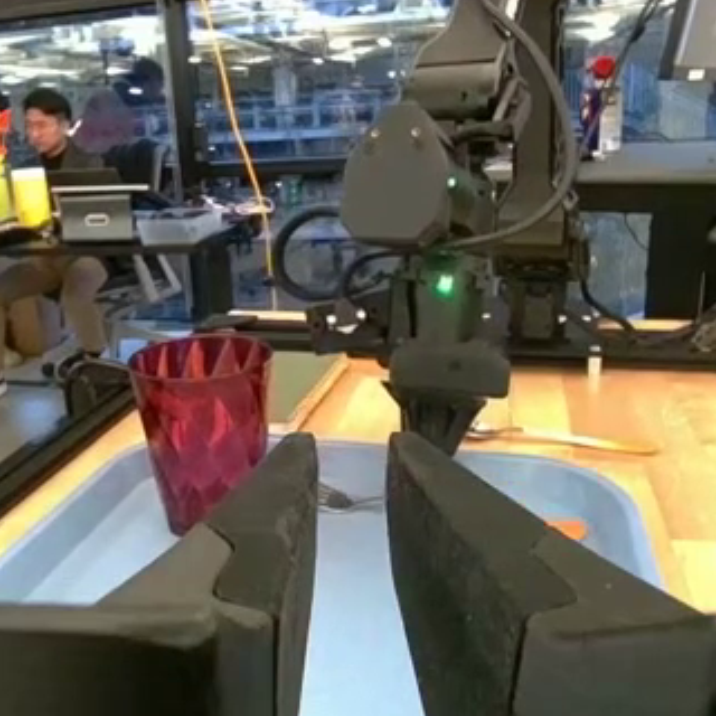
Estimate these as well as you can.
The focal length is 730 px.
- The tray at x=104, y=535: how do the jaws need to move on all three axes to get there? Roughly is fine. Reply in plain English.
- 12 cm left, 22 cm down and 29 cm forward from the fingertips.
- How far do the arm's fingertips sit from the dark red cup? Roughly is fine. Reply in plain English.
- 34 cm from the fingertips.
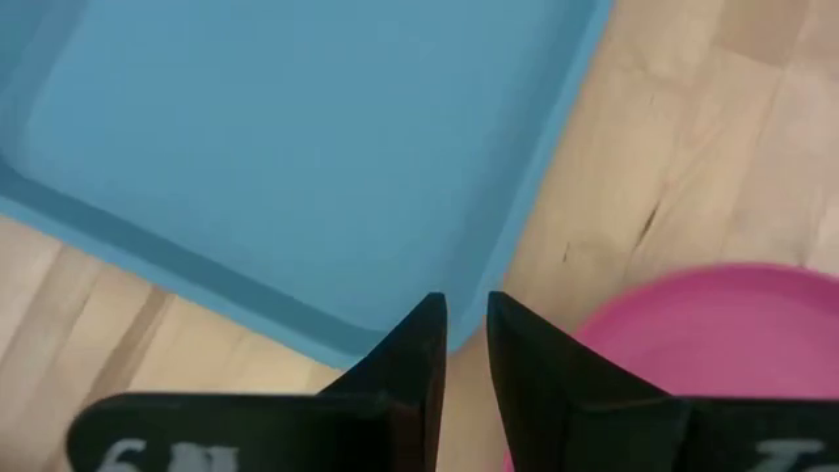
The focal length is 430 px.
- The tray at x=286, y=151: how do the jaws need to move on all three axes to get there? Roughly is fine. Reply in plain English.
- 10 cm left, 2 cm up and 18 cm forward from the fingertips.
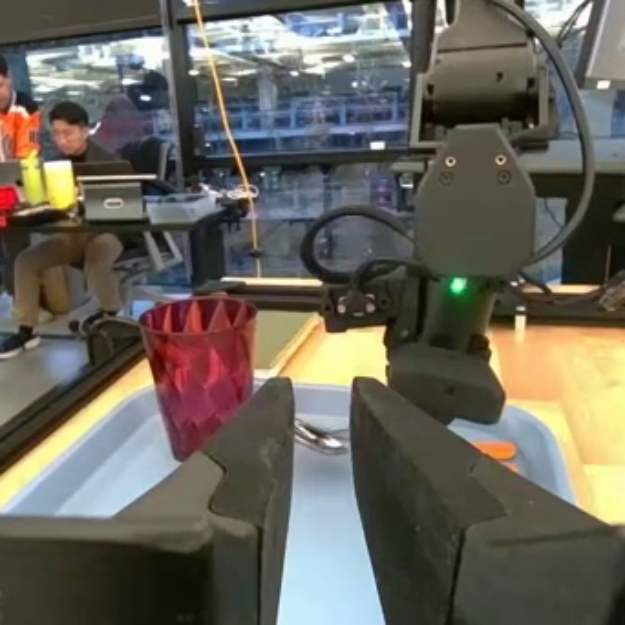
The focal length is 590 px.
- The tray at x=119, y=461: how do the jaws need to move on all three axes to get there? Roughly is fine. Reply in plain English.
- 12 cm left, 22 cm down and 29 cm forward from the fingertips.
